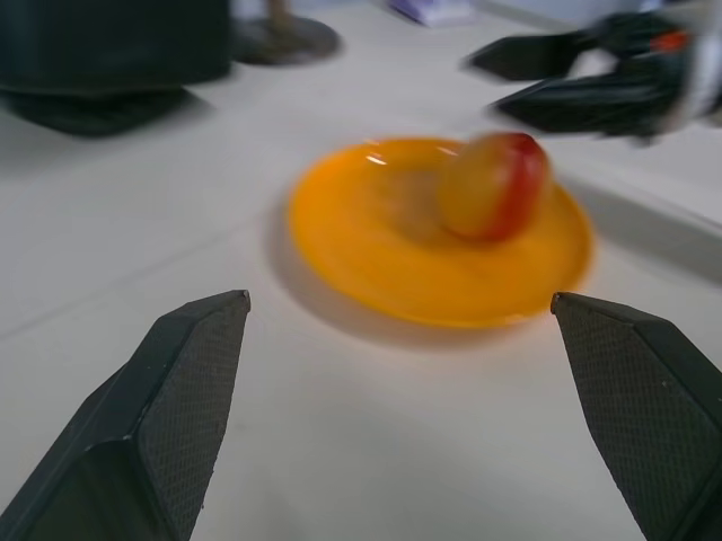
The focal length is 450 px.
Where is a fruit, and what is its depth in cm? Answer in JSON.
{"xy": [493, 186], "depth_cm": 25.7}
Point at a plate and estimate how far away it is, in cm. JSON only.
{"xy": [373, 236], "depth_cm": 29.0}
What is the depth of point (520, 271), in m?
0.271
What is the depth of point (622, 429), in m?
0.078
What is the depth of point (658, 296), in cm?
26.9
